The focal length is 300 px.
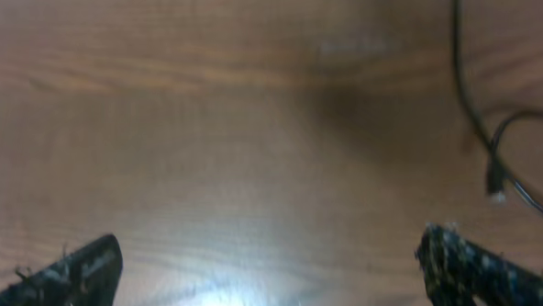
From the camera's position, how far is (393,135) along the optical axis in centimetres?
27.5

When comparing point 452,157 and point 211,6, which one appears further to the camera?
point 211,6

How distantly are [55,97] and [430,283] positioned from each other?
0.36 metres

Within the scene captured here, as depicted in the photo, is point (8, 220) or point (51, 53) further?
point (51, 53)

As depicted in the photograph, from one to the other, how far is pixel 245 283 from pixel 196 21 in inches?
10.31

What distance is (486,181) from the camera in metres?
0.26

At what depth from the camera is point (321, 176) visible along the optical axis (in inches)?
10.82

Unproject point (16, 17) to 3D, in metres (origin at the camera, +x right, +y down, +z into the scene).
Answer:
(-0.287, -0.152, 0.322)

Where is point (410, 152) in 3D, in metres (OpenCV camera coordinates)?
(0.125, -0.001, 0.272)

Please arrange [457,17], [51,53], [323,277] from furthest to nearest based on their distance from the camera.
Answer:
[51,53], [457,17], [323,277]

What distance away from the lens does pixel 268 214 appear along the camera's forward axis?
0.27m

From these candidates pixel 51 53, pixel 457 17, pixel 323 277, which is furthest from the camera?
pixel 51 53

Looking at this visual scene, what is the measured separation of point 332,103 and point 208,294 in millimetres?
210

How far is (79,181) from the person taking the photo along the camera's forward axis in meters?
0.29

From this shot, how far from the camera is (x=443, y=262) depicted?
0.07 metres

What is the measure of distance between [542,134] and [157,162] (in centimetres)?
35.0

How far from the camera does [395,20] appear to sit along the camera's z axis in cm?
29.0

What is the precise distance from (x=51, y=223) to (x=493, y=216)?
1.346 feet

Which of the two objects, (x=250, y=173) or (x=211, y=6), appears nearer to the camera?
(x=250, y=173)

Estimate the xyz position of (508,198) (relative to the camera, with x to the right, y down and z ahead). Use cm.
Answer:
(20.4, 3.9, 26.1)

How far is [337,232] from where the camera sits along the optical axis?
0.27m

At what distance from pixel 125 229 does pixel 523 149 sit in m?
0.37

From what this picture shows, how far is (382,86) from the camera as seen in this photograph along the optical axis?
28.2 cm
